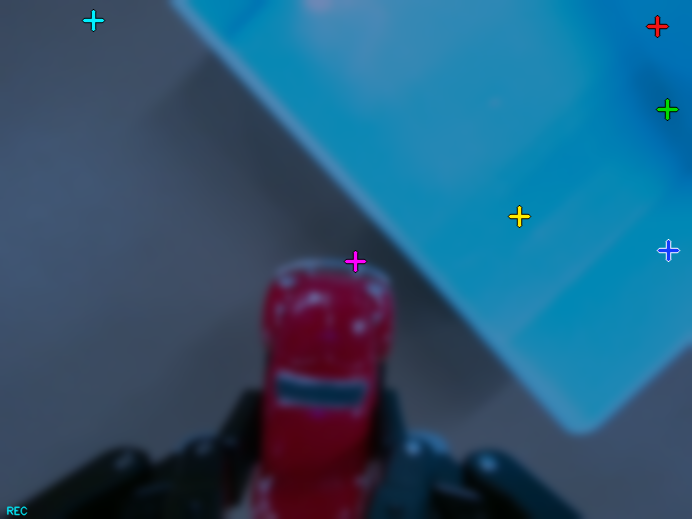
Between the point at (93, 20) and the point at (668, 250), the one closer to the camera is the point at (93, 20).
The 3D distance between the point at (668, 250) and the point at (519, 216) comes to 10 centimeters.
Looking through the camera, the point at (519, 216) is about 32 centimeters away.
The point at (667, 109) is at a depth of 32 centimeters.
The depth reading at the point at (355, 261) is 30 centimeters.
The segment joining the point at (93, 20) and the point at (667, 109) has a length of 40 centimeters.
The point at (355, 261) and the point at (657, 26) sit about 26 centimeters from each other.
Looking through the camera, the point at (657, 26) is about 29 centimeters away.
